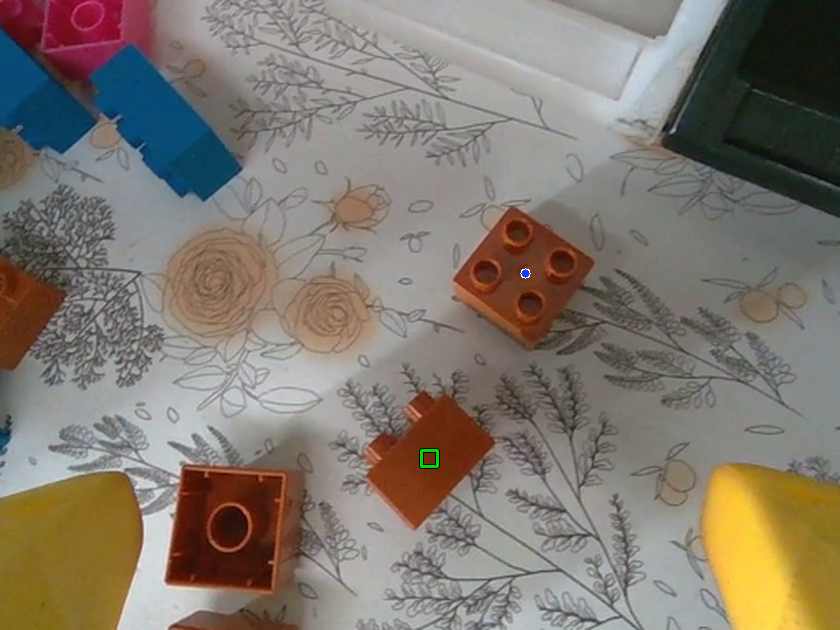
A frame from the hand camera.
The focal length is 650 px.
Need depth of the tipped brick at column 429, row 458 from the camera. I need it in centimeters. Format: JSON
{"answer_cm": 17.1}
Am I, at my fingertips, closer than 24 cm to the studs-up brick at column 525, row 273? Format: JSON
{"answer": true}
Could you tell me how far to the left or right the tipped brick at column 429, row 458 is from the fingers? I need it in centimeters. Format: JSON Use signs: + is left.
{"left_cm": -0.4}
